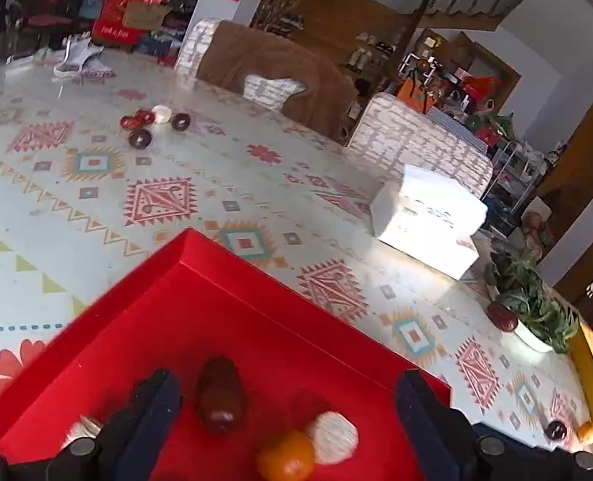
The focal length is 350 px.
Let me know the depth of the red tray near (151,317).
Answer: 22 centimetres
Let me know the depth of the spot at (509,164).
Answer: 345 centimetres
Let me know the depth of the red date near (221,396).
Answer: 17 centimetres
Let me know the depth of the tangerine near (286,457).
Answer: 15 centimetres
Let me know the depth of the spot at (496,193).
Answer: 363 centimetres
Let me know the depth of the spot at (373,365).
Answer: 25 centimetres
